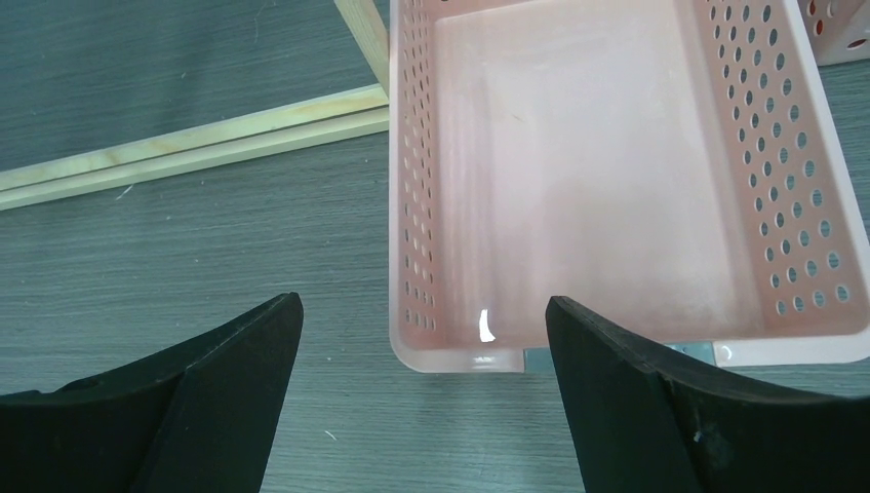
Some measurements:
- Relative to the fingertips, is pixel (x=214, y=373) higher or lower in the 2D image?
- lower
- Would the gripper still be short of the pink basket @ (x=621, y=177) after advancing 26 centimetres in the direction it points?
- no
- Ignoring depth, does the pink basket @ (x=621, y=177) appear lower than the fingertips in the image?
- no
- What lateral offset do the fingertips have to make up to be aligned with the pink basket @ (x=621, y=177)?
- right: 13.2 centimetres
